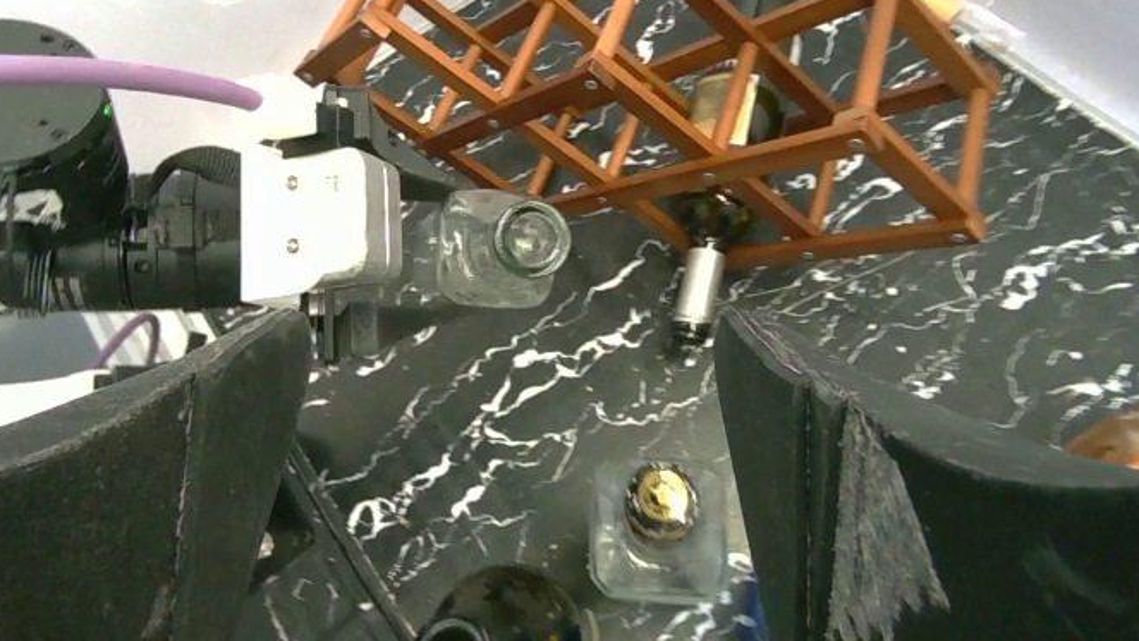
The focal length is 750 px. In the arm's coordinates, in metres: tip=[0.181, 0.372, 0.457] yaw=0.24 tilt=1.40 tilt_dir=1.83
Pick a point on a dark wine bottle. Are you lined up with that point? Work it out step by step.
Dark wine bottle: at (507, 607)
Where the gripper would land if lowered vertically: (619, 572)
Gap right in the picture ≈ -0.040 m
Gap up in the picture ≈ -0.037 m
Picture right, in the arm's axes = (cos(yaw), sin(yaw)) = (cos(0.24), sin(0.24)) = (0.971, 0.238)
Picture up, in the arm's axes = (-sin(yaw), cos(yaw)) = (-0.238, 0.971)
Move = gap right · picture right + gap up · picture up = -0.040 · (0.971, 0.238) + (-0.037) · (-0.238, 0.971) = (-0.030, -0.045) m
Goal = tip + move = (0.181, 0.372) + (-0.030, -0.045) = (0.151, 0.327) m
Length of the move = √((-0.030)² + (-0.045)²) = 0.054 m
Lined up (within 0.02 m)? 0.054 ≥ 0.02, so no
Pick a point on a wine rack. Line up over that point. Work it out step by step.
Wine rack: at (533, 105)
Where the gripper would land if lowered vertically: (619, 572)
Gap right in the picture ≈ -0.031 m
Gap up in the picture ≈ 0.259 m
Picture right, in the arm's axes = (cos(yaw), sin(yaw)) = (cos(0.24), sin(0.24)) = (0.971, 0.238)
Picture up, in the arm's axes = (-sin(yaw), cos(yaw)) = (-0.238, 0.971)
Move = gap right · picture right + gap up · picture up = -0.031 · (0.971, 0.238) + 0.259 · (-0.238, 0.971) = (-0.092, 0.244) m
Goal = tip + move = (0.181, 0.372) + (-0.092, 0.244) = (0.089, 0.616) m
Length of the move = √((-0.092)² + 0.244²) = 0.261 m
Lined up to begin with (within 0.02 m)? 0.261 ≥ 0.02, so no
